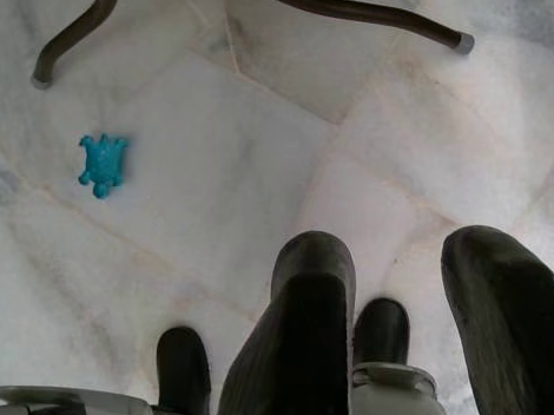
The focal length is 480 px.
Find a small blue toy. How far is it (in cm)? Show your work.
Location: (104, 165)
Edges: (95, 194), (105, 135)
Size in pixels = sqrt((105 - 95)^2 + (194 - 135)^2) = 60 px
Physical size: about 8.6 cm
Distance = focal length * physical size / size in pixels = 480 * 8.6 / 60 = 68.8 cm
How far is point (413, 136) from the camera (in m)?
0.650
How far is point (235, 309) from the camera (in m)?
0.654
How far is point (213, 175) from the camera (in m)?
0.671
